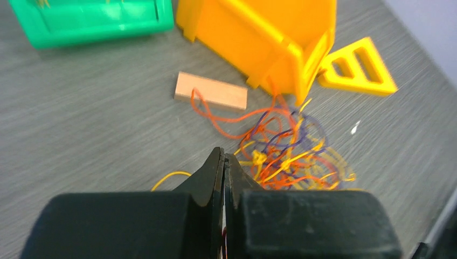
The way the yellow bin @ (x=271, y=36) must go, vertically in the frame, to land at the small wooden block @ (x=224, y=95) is down.
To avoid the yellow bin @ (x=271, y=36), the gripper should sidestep left.
